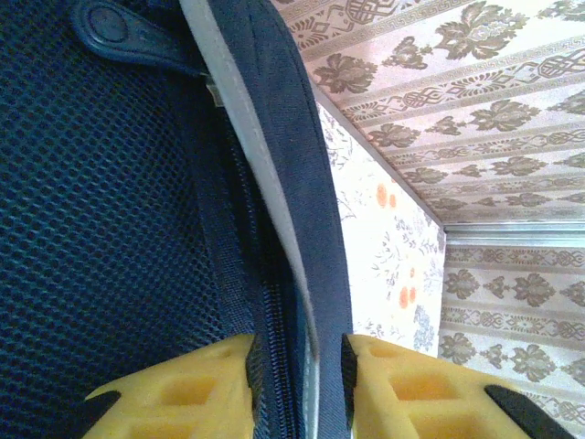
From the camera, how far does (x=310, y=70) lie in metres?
0.403

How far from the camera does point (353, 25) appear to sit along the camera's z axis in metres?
0.332

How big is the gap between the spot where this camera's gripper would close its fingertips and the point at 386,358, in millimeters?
26

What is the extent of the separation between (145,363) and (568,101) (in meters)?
0.470

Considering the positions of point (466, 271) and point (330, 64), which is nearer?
point (330, 64)

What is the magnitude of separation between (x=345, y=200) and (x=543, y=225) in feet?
1.732

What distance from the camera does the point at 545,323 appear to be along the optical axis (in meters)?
0.692

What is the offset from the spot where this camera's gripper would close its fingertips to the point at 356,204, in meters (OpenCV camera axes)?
(0.076, -0.054, 0.364)

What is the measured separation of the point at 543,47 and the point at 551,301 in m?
0.568

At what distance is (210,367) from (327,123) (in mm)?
368

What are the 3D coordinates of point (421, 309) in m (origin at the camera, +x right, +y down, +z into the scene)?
(0.230, 0.163, 0.647)

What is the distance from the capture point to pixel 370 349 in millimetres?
79

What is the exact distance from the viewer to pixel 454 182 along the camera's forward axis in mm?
615

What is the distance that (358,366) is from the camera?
0.074 meters

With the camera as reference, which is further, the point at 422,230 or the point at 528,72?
the point at 422,230

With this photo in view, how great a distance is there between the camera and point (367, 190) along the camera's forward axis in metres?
0.484

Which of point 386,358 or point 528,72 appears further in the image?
point 528,72

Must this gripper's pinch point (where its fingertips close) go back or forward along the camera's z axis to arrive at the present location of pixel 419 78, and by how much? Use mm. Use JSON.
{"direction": "forward", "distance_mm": 291}

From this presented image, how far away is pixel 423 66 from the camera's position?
0.366 meters

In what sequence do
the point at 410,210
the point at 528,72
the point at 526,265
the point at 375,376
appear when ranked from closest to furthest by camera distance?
the point at 375,376
the point at 528,72
the point at 410,210
the point at 526,265

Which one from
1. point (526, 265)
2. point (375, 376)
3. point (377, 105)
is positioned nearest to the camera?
point (375, 376)

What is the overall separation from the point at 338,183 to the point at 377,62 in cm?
13.7

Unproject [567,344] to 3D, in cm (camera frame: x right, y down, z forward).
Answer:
(51.0, 23.3, 66.2)

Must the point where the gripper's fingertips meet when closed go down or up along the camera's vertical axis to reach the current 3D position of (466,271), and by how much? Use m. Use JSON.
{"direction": "down", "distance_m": 0.082}

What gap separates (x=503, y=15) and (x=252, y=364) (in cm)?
34.9

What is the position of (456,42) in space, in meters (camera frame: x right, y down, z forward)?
(0.151, -0.166, 0.330)

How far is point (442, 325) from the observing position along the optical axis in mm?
802
